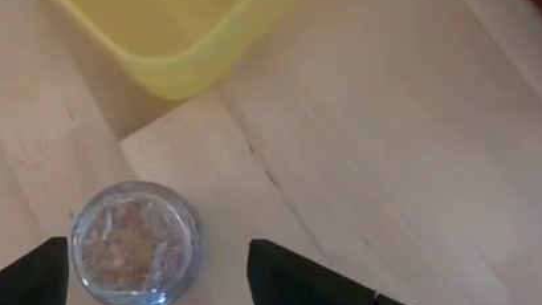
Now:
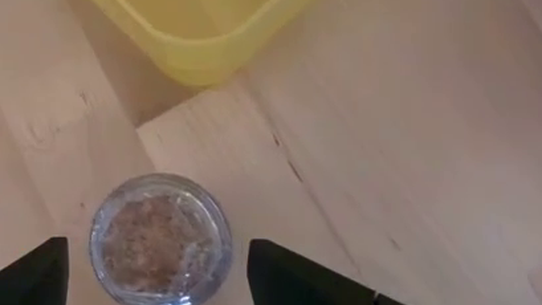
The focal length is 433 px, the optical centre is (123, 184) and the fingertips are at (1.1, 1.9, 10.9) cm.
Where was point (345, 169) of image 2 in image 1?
[317, 173]
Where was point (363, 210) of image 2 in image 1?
[336, 211]
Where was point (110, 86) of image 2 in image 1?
[95, 103]
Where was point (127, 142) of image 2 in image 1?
[112, 155]
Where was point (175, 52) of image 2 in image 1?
[144, 69]
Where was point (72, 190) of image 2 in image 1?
[61, 201]
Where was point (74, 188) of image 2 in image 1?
[63, 199]
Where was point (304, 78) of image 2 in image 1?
[275, 89]
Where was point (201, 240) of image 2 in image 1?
[171, 240]
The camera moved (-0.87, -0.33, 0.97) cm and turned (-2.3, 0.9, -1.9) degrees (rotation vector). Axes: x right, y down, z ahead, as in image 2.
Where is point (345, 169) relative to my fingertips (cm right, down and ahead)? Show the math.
Same point in image 1: (317, 173)
Lens distortion: small
Corrected for the turn = (317, 173) rotated by (2.3, -0.9, 1.9) degrees = (310, 162)
Disparity in x = 310 - 345 = -35 px
Pixels from centre = 310 - 123 = 187 px
Depth = (focal length · move right - pixels from centre · move ahead) / disparity = (433 · (-0.87) - 187 · 0.97) / (-35) = (-376.71 - 181.39) / (-35) = -558.1 / (-35) = 15.9 cm
Right of the camera = (x - centre x) · depth / focal length = (345 - 123) · 15.9 / 433 = 8.2 cm
Down from the camera = (y - centre y) · depth / focal length = (169 - 184) · 15.9 / 433 = -0.6 cm
Offset = (right, down, depth) - fingertips = (8.2, -0.6, 15.9) - (1.1, 1.9, 10.9) = (7.1, -2.5, 5.0) cm
Between the fingers? no
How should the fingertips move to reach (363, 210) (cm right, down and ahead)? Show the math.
Same point in image 1: (336, 211)
Lens distortion: small
Corrected for the turn = (336, 211) rotated by (2.3, -0.9, 1.9) degrees = (326, 200)
Disparity in x = 326 - 363 = -37 px
Pixels from centre = 326 - 123 = 203 px
Depth = (focal length · move right - pixels from centre · move ahead) / disparity = (433 · (-0.87) - 203 · 0.97) / (-37) = (-376.71 - 196.91) / (-37) = -573.62 / (-37) = 15.5 cm
Right of the camera = (x - centre x) · depth / focal length = (363 - 123) · 15.5 / 433 = 8.6 cm
Down from the camera = (y - centre y) · depth / focal length = (210 - 184) · 15.5 / 433 = 0.9 cm
Offset = (right, down, depth) - fingertips = (8.6, 0.9, 15.5) - (1.1, 1.9, 10.9) = (7.5, -1.0, 4.6) cm
Between the fingers? no
